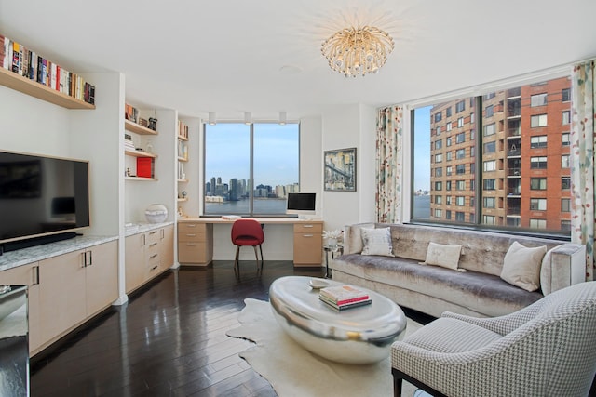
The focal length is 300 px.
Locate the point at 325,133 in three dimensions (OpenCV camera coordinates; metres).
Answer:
(0.46, -1.09, 4.93)

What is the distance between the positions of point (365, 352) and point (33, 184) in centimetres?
301

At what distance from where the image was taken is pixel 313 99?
4.23 metres

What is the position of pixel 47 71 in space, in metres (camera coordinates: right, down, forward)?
(-2.27, -1.16, 2.69)

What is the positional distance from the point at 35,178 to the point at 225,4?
219 cm

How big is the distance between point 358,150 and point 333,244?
148 cm

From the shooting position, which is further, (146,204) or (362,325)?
(146,204)

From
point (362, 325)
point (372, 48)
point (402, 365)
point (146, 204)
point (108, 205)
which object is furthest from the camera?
point (146, 204)

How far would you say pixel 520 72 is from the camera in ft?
10.4

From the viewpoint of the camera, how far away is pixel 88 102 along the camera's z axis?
10.3 feet

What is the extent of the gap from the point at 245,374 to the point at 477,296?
2.05 meters

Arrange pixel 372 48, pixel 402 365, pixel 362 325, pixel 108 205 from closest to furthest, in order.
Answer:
pixel 402 365, pixel 362 325, pixel 372 48, pixel 108 205

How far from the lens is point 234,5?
2047 mm

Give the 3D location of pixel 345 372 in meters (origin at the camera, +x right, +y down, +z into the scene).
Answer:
(0.33, 1.21, 2.05)

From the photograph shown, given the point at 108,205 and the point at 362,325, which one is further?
the point at 108,205

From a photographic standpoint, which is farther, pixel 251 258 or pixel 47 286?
pixel 251 258

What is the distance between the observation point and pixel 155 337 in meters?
2.58

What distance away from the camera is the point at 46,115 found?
2.98 meters

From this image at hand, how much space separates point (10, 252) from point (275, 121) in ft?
13.7

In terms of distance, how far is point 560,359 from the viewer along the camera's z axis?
47.9 inches

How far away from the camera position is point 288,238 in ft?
18.0

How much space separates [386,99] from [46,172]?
4.01 m

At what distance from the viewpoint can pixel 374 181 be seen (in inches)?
182
